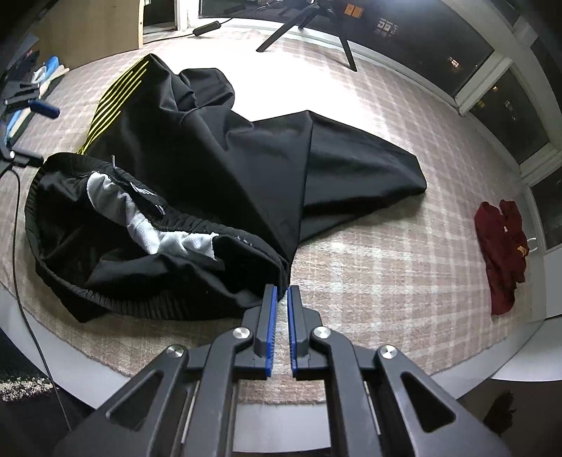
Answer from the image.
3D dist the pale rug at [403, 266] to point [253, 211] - 0.177 m
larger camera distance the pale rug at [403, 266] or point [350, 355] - the pale rug at [403, 266]
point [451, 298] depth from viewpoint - 0.214 m
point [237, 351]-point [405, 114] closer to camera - point [237, 351]
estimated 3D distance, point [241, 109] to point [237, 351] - 0.283 m
